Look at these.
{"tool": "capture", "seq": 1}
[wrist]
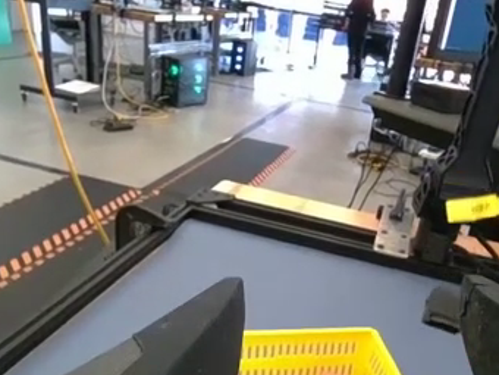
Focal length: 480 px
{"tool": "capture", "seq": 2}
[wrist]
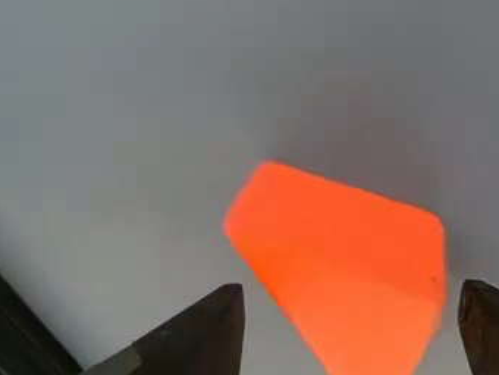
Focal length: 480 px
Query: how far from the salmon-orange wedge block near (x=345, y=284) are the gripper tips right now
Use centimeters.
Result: The straight-line distance between the gripper tips and the salmon-orange wedge block near (x=345, y=284) is 2.2cm.
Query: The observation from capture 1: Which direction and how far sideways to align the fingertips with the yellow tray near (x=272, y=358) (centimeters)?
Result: Measured sideways from the fingers, the position of the yellow tray near (x=272, y=358) is 4.1cm to the left.
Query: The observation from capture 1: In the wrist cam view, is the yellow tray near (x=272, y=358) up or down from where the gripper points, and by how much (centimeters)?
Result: Relative to where the jaws point in the wrist view, the yellow tray near (x=272, y=358) is 20.8cm down.
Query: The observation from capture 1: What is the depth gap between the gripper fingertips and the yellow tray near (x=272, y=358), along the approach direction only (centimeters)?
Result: Moving straight along its axis, the tool tip reaches the level of the yellow tray near (x=272, y=358) after 26.8cm.
